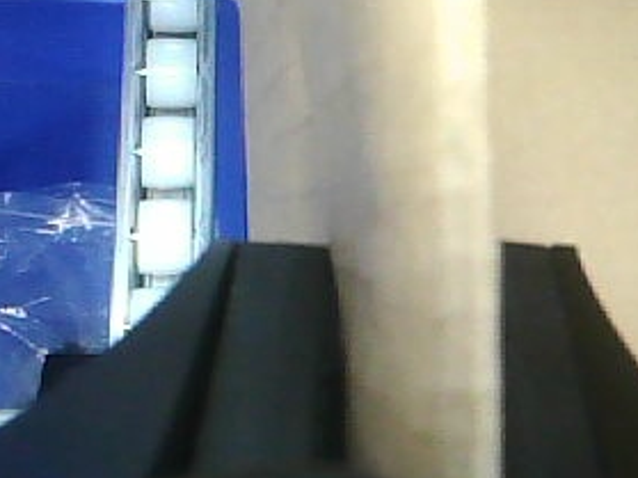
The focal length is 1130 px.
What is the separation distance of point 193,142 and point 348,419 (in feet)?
1.276

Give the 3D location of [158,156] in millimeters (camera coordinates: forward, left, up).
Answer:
(478, 67, 35)

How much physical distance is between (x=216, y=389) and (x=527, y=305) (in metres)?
0.029

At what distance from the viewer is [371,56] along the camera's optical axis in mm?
96

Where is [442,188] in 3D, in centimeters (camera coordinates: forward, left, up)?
(9.0, -1.0, 0.4)

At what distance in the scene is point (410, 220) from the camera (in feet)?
0.308

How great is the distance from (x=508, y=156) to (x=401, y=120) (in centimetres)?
23.9

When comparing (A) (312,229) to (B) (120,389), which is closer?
(B) (120,389)

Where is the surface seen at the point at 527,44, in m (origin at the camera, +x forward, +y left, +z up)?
(0.326, -0.061, 0.057)

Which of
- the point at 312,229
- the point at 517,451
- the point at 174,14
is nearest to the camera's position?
the point at 517,451

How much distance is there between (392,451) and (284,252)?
0.024 m

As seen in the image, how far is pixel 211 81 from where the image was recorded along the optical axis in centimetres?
48.9

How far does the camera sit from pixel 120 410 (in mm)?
87

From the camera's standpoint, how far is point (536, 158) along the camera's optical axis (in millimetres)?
326

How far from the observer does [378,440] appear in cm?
9.8

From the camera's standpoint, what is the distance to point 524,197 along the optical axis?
0.326 meters

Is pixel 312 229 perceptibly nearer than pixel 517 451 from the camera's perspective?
No

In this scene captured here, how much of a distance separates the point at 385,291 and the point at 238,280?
0.016m

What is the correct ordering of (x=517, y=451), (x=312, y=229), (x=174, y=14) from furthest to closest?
(x=174, y=14) → (x=312, y=229) → (x=517, y=451)

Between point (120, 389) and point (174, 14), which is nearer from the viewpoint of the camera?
point (120, 389)

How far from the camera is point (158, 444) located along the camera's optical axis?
0.082 meters

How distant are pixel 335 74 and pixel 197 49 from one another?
39.6 cm

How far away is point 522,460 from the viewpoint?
0.086m
